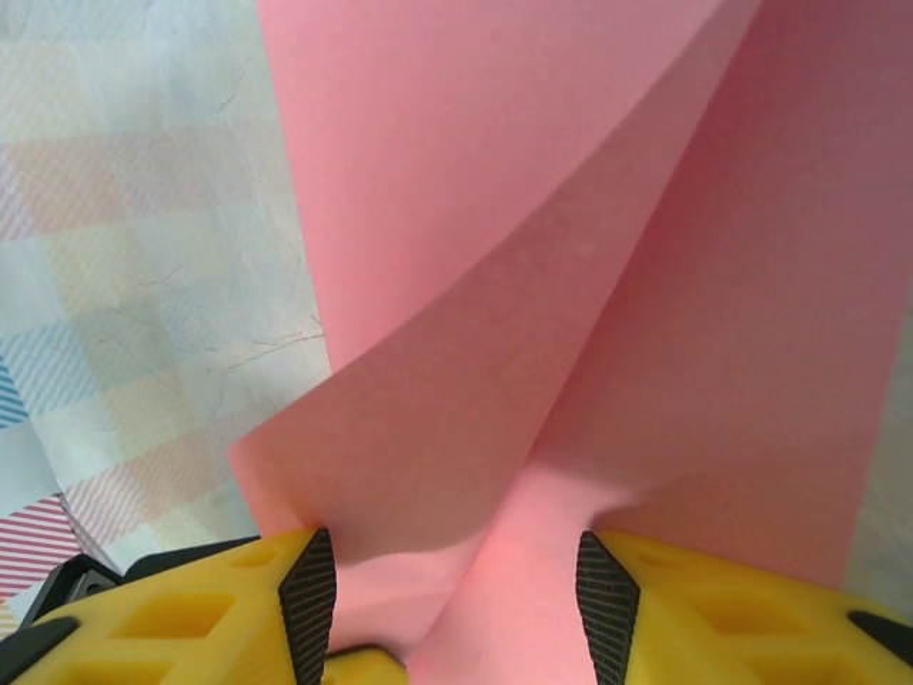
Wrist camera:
How should the jaws travel relative to themselves to get to the paper @ column 571, row 214? No need to be exact. Answer: From the current fingertip position, the paper @ column 571, row 214 is reached by moving 0.01 m to the right, 0.06 m up and 0.00 m forward.
